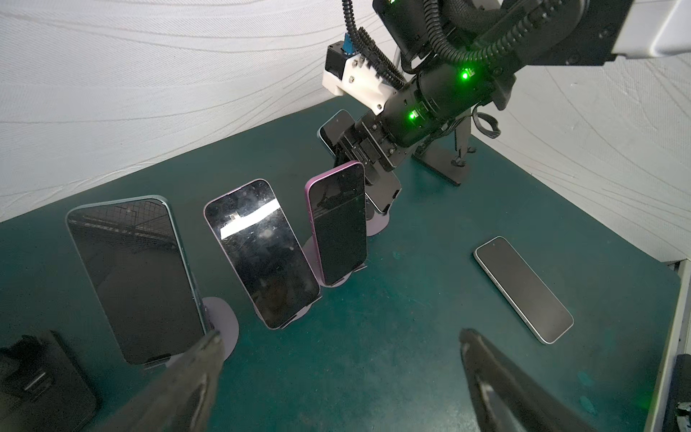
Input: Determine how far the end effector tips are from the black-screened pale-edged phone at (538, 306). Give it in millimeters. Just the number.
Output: 407
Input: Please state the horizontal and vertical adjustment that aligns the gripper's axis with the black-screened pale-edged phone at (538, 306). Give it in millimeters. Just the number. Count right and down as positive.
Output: [298, 197]
